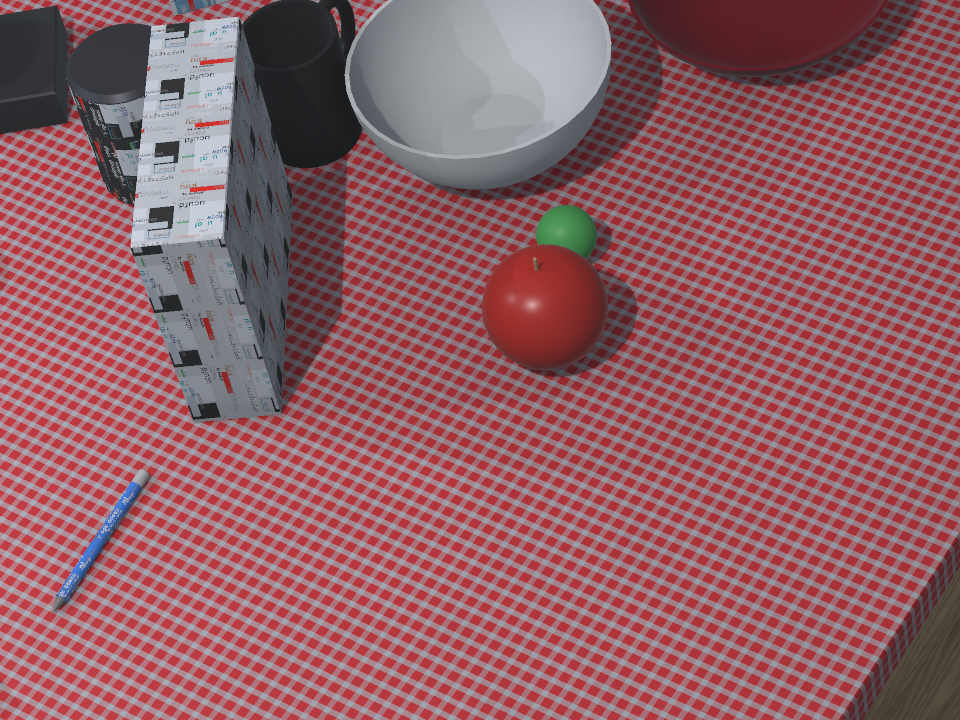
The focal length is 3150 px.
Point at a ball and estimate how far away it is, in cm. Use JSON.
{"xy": [568, 229], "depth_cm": 203.3}
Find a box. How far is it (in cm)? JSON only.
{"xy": [213, 220], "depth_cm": 189.7}
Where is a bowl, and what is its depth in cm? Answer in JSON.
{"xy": [479, 85], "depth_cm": 217.0}
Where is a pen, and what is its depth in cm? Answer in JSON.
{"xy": [101, 538], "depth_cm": 197.0}
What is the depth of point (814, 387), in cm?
196.9
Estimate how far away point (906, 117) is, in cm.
210.0
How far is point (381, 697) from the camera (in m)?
1.87
